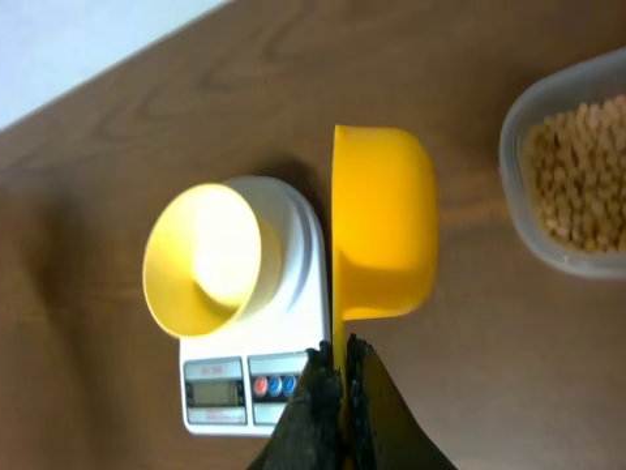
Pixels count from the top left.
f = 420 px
What is the Euclidean distance between the scale at 244,385 and the yellow scoop at 382,222, in centimeters? Just the number.
29.7

depth of the scale at 244,385
(Unit: centimeters) Just the number.
35.7

Quick one: pixel 359,94 or the yellow scoop at 382,222, which is farther out from the camera?
pixel 359,94

Depth reading at pixel 251,133, in centimeters? Just the number.
44.7

Estimate how far from the lens pixel 327,142 is. (Unit: centimeters) Just the number.
39.5

